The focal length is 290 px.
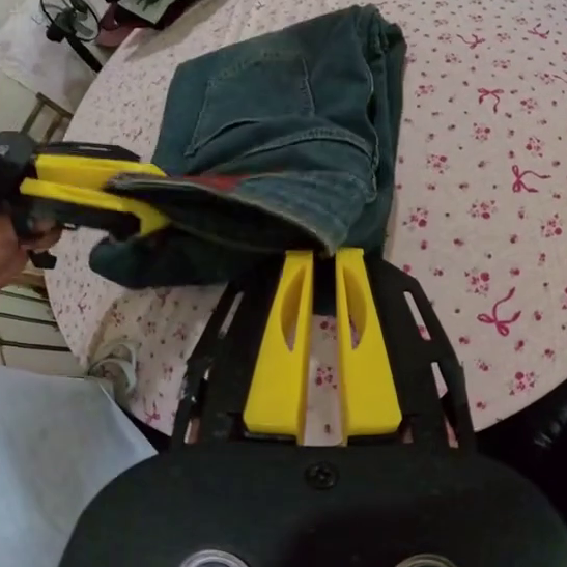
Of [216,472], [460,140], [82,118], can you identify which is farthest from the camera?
[82,118]

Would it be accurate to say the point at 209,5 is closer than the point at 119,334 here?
No

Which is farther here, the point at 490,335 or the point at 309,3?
the point at 309,3

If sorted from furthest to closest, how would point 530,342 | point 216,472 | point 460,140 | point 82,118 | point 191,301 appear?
point 82,118
point 191,301
point 460,140
point 530,342
point 216,472

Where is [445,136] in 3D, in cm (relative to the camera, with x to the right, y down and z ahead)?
(16.1, -14.6, 23.6)

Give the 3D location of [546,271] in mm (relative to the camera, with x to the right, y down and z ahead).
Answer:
(219, -4, 179)

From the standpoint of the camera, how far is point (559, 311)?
16.9cm

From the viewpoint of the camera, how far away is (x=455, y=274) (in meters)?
0.216

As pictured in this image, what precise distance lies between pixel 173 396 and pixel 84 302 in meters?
0.278

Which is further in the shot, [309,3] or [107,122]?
[107,122]

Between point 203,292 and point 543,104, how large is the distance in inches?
17.29

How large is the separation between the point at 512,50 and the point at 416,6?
0.172 m

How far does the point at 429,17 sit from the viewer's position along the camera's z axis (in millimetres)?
262

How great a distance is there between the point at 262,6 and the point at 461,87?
0.485 metres

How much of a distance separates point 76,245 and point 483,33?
78.8 cm

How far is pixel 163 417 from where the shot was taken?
13.06 inches

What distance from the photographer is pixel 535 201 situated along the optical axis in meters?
0.189

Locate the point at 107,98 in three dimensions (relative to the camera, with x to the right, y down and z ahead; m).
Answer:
(-0.547, -0.523, 0.672)

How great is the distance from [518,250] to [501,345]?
8.3 cm

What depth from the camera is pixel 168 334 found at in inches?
13.62

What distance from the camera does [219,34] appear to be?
471 mm

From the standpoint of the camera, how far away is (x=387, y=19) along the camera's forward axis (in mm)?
294

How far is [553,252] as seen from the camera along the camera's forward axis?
177 millimetres
